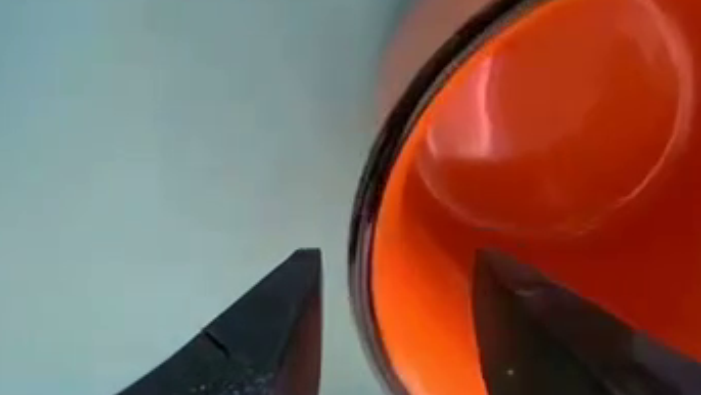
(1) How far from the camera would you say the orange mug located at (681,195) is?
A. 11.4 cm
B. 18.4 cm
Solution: B. 18.4 cm
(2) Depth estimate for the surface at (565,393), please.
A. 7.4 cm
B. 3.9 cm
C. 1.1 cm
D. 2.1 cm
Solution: A. 7.4 cm
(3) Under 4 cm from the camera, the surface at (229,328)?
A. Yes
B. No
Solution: B. No
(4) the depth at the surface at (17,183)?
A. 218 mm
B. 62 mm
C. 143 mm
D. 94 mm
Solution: A. 218 mm
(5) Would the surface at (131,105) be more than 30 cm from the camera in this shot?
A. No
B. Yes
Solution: A. No
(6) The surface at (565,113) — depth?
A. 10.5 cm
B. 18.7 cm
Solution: B. 18.7 cm
